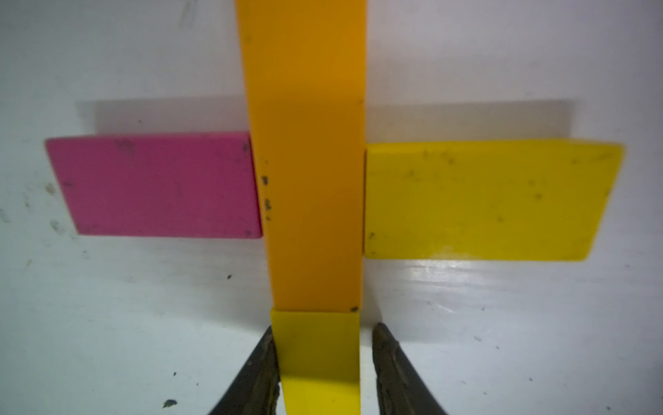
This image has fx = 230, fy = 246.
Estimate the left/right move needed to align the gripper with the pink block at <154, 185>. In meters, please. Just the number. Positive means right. -0.050
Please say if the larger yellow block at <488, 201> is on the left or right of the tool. right
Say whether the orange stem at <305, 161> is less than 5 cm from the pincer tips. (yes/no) no
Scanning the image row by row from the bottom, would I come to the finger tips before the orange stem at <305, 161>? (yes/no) yes
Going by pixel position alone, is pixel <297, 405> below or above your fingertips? below
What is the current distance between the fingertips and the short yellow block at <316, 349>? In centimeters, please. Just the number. 1.6
